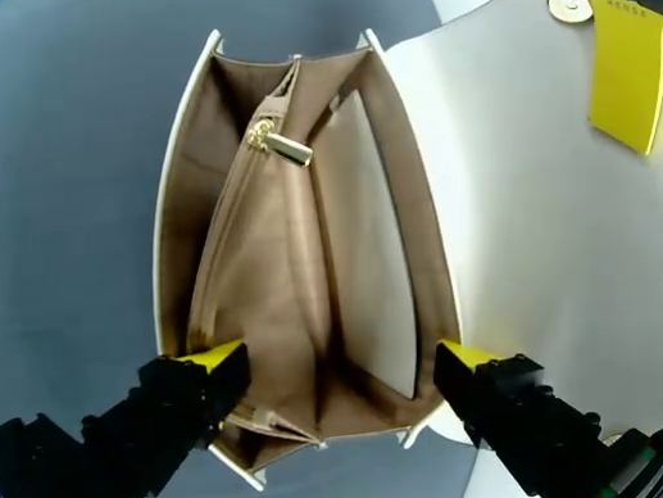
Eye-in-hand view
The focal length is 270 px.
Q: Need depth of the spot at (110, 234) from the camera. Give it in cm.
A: Close to 14.3 cm.
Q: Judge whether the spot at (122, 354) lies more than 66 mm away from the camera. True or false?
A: True.
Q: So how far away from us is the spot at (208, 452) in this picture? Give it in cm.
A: It's roughly 15.7 cm from the lens.
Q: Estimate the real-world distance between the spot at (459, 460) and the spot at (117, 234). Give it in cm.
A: Close to 49.7 cm.
